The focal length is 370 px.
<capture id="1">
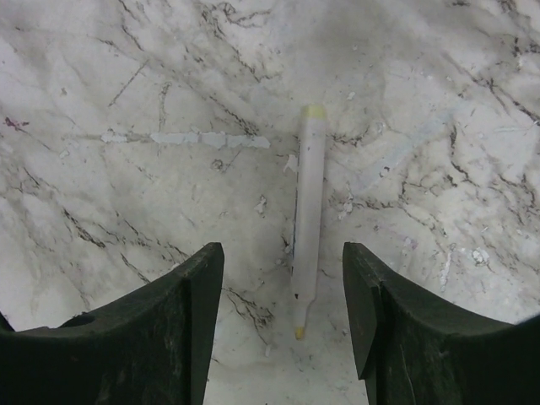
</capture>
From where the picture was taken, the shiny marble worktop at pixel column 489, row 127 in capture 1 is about 164 mm away.
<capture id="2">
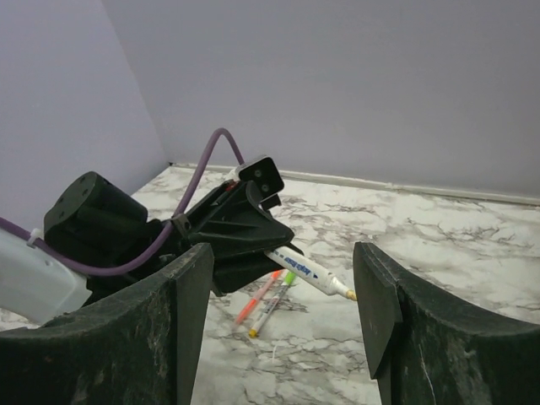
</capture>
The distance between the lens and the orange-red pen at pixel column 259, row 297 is 557 mm.
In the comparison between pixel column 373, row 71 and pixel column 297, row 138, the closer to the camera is pixel column 373, row 71.
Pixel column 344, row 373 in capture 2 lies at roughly 434 mm from the camera.
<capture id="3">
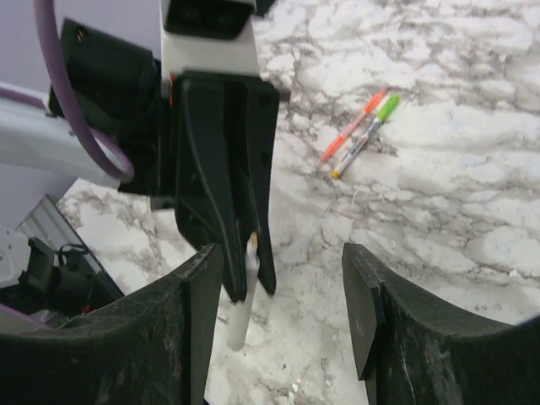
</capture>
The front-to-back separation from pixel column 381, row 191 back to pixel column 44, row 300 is 76 mm.
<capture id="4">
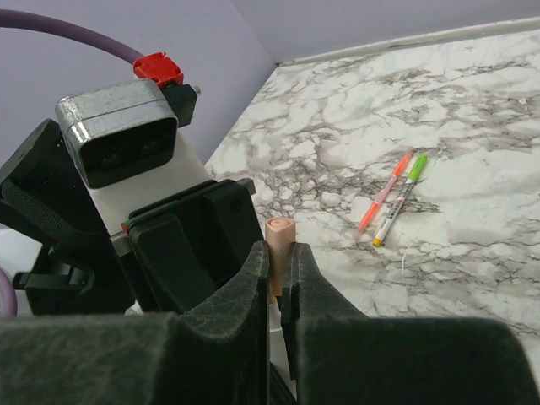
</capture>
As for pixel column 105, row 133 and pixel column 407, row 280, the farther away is pixel column 407, row 280.
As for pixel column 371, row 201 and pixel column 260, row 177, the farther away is pixel column 260, row 177.
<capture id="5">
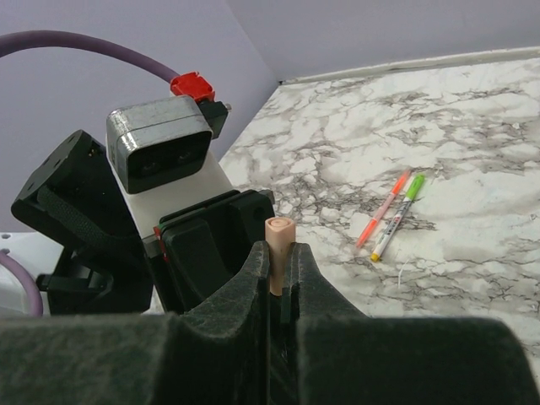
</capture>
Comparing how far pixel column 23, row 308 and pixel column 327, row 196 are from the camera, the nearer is pixel column 23, row 308.
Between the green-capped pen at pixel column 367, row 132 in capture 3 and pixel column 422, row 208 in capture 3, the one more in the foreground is pixel column 422, row 208 in capture 3.
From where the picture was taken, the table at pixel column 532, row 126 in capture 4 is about 411 mm away.
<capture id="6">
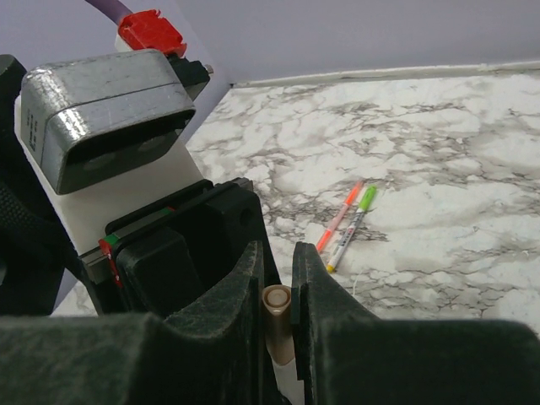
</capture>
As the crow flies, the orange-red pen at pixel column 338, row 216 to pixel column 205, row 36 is 614 mm.
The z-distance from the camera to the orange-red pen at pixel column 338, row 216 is 513 mm.
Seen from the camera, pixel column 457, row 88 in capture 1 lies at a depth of 167 mm.
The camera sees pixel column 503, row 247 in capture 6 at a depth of 382 mm.
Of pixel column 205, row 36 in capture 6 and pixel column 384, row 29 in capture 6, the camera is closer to pixel column 384, row 29 in capture 6.
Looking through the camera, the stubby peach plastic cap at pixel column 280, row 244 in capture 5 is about 137 mm away.
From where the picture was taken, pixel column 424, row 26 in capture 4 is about 643 mm away.
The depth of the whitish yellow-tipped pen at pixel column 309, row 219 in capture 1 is 179 mm.
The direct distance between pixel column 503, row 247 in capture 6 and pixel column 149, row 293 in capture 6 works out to 393 mm.
